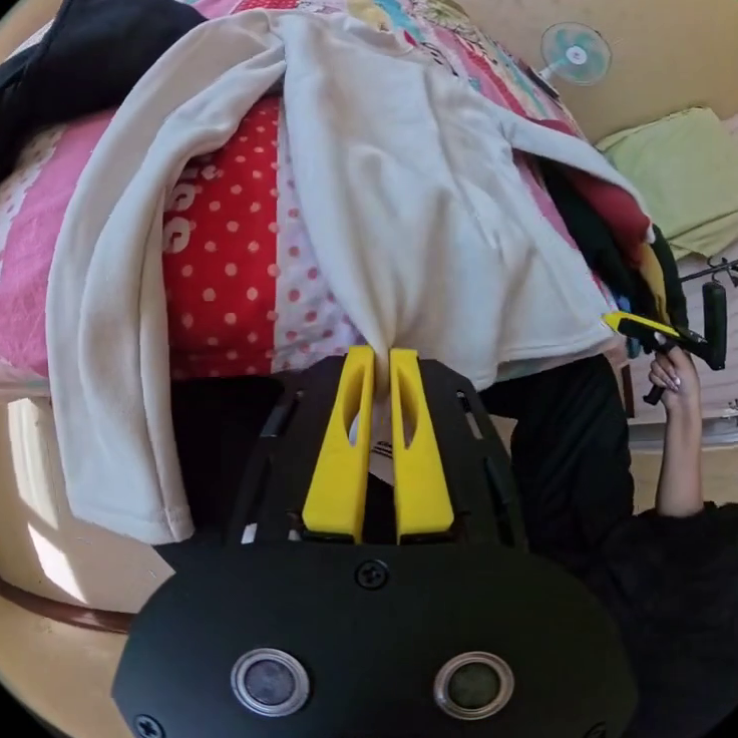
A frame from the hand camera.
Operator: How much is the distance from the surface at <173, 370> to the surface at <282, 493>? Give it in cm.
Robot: 15.5cm.
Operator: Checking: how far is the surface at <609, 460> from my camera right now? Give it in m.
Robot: 0.369m.
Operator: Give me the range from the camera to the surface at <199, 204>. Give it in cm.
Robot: 14.9cm.
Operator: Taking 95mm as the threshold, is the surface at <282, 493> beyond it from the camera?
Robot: No.
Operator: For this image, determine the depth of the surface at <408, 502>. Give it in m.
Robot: 0.067m.
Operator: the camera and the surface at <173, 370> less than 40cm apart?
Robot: Yes.
